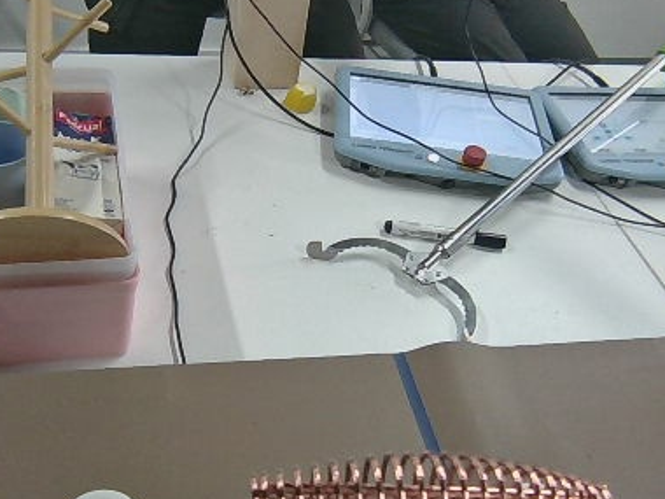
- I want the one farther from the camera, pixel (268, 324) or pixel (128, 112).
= pixel (128, 112)
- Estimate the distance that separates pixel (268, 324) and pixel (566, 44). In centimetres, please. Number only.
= 142.7
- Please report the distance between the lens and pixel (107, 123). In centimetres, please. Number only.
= 86.6
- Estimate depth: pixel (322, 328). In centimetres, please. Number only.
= 82.6
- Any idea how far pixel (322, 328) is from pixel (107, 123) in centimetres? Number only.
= 31.7
